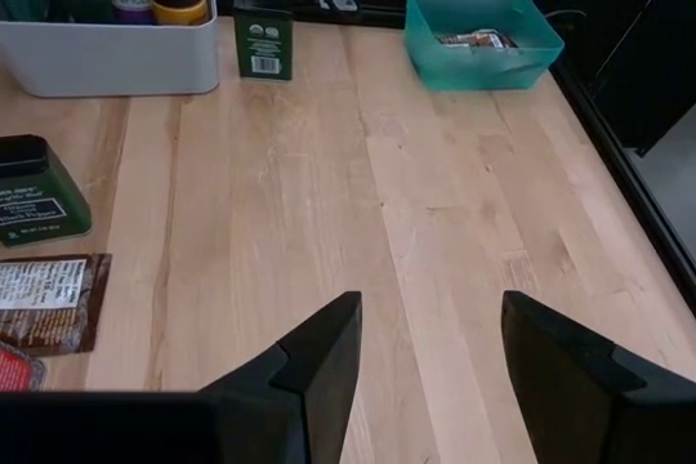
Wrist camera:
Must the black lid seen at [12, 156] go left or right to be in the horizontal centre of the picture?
right
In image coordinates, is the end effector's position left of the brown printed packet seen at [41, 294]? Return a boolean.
false
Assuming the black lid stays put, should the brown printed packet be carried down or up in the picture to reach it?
up
